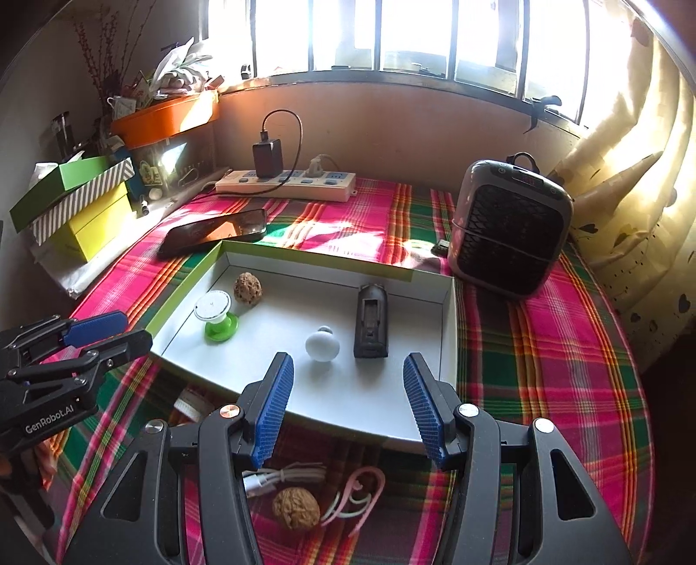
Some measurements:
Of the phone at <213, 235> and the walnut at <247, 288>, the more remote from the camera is the phone.
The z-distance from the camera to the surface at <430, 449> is 73 millimeters.
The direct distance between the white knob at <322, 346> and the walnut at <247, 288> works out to 89 millimeters.
